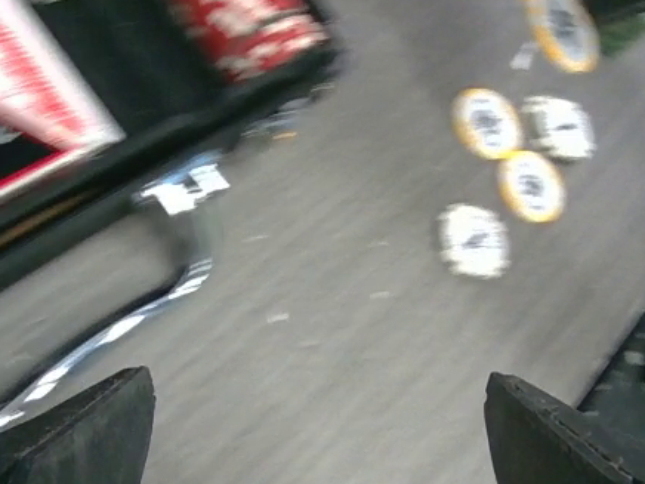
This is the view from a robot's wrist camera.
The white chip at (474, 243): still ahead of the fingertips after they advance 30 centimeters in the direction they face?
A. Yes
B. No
B
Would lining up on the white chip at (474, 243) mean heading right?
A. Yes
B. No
A
